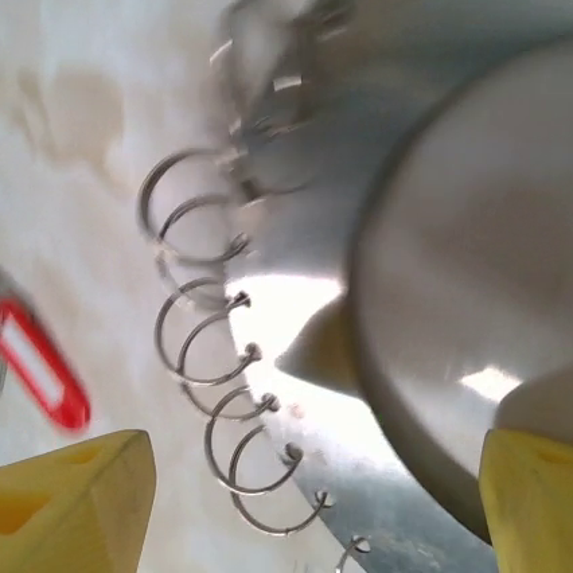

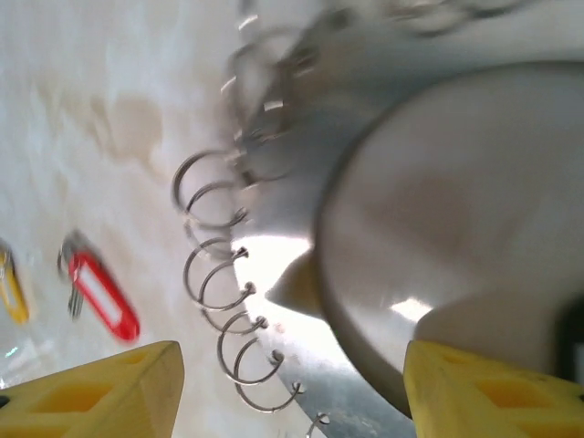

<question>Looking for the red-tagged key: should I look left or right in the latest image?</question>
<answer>Left.</answer>
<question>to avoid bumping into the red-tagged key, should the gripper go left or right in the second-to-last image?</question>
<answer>Right.</answer>
